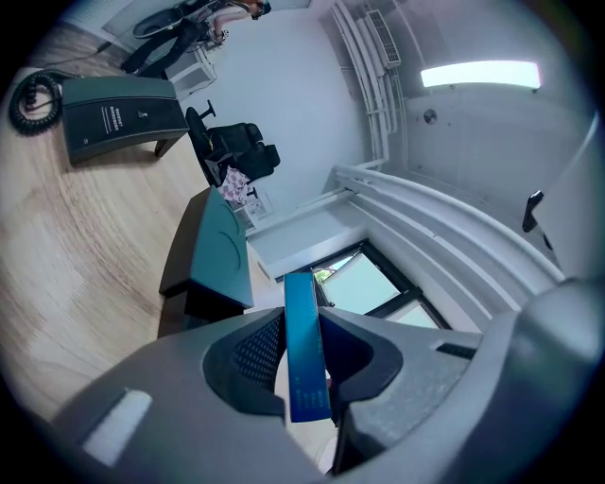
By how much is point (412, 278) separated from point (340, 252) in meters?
0.887

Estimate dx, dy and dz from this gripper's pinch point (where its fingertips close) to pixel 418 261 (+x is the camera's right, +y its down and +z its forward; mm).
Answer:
(1044, 141, 969)

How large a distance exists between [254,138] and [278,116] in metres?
0.544

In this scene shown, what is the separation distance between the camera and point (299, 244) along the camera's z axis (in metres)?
1.808

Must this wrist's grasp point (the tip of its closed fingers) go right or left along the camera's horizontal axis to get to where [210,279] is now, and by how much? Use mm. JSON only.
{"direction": "left", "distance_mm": 133}

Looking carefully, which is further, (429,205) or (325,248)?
(325,248)

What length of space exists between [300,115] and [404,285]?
2602mm

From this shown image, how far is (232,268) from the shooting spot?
0.243 meters

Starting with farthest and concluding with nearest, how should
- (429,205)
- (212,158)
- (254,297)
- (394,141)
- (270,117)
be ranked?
(394,141)
(270,117)
(212,158)
(429,205)
(254,297)

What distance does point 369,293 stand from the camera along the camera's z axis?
4.838 ft

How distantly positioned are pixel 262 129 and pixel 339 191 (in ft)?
4.894

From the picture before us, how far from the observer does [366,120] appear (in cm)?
197.7

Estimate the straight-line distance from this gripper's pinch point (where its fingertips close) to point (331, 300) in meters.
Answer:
1.797

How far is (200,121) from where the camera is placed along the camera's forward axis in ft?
3.645

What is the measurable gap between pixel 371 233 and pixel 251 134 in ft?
6.584

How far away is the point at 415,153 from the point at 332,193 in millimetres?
1630

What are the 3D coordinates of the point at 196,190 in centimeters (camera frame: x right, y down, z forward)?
(-28.6, -13.4, 32.3)

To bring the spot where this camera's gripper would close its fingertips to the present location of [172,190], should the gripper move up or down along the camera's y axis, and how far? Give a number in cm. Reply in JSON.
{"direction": "up", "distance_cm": 15.8}

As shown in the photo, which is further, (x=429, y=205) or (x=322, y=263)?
(x=322, y=263)

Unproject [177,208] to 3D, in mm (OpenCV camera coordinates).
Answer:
(-254, -64, 233)

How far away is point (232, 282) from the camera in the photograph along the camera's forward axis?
0.224 metres

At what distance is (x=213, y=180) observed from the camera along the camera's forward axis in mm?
1592

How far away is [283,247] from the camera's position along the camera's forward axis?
188.8 cm

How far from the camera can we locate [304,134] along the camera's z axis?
1.919 metres

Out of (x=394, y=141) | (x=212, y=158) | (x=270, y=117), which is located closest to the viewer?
(x=212, y=158)

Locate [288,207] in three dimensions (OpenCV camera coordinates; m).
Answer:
(-0.236, -0.582, 2.505)

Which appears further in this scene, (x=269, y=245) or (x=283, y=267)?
(x=269, y=245)
